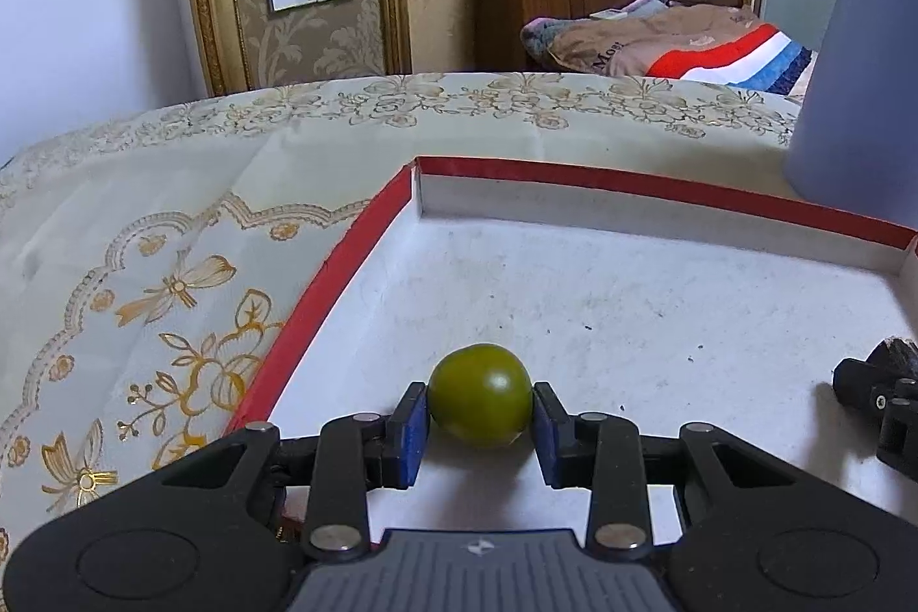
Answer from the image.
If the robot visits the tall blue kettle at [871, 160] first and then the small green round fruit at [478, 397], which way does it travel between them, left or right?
left
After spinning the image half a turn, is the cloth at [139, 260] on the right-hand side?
yes
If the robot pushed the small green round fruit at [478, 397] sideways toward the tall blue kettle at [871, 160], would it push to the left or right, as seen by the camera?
right
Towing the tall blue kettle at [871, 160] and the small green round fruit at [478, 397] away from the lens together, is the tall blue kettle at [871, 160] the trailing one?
no
